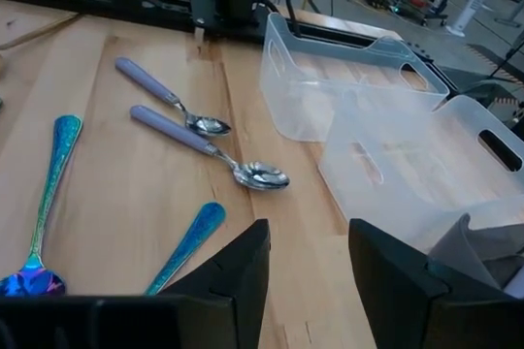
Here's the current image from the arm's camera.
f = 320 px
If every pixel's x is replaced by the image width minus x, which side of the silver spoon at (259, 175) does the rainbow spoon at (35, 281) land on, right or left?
right
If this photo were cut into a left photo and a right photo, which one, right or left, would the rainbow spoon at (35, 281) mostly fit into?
left
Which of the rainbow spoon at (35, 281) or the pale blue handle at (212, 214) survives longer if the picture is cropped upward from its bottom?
the pale blue handle
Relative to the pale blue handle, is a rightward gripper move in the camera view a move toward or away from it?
away from
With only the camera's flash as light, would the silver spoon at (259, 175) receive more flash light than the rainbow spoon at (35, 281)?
no
